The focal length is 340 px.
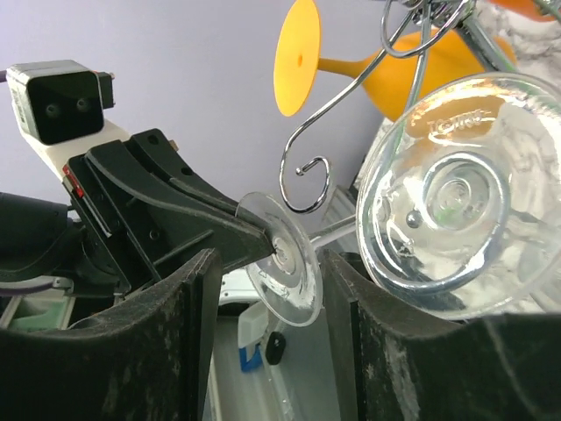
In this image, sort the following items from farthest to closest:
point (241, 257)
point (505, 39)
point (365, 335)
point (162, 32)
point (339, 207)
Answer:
point (339, 207) → point (162, 32) → point (505, 39) → point (241, 257) → point (365, 335)

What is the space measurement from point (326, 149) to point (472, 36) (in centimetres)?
57.9

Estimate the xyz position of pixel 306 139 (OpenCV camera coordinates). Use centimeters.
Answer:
(4.7, -14.9, 70.1)

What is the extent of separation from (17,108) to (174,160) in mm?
93

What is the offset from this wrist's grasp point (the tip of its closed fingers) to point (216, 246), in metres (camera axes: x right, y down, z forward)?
(-0.031, -0.001, 0.040)

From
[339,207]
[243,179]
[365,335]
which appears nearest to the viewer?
[365,335]

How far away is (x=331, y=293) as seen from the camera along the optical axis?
0.369ft

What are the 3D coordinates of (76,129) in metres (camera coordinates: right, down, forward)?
(-0.130, -0.053, 0.214)

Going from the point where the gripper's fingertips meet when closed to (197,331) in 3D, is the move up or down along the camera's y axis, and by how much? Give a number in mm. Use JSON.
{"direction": "down", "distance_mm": 17}

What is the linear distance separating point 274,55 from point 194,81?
14.7 cm

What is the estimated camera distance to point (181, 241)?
0.204 metres

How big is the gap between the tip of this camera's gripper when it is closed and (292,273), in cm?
2.2

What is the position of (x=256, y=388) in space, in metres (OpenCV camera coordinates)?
(-0.182, 1.185, 2.313)

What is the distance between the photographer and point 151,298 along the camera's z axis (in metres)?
0.091

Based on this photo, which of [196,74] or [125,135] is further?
[196,74]

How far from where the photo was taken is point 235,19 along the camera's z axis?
21.85 inches

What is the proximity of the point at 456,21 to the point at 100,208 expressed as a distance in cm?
20.3

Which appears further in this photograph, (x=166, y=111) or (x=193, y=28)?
(x=166, y=111)

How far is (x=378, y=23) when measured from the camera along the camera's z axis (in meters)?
0.617

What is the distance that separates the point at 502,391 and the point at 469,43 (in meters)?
0.167

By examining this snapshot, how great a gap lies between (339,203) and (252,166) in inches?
8.53

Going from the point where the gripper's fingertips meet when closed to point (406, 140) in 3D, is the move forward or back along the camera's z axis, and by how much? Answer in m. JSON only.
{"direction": "back", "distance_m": 0.041}

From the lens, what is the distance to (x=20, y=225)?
0.779ft

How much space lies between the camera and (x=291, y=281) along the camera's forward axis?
169 millimetres

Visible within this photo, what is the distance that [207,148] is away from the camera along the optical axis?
65.3cm

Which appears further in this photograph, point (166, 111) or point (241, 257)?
point (166, 111)

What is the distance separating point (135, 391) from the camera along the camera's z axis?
64 mm
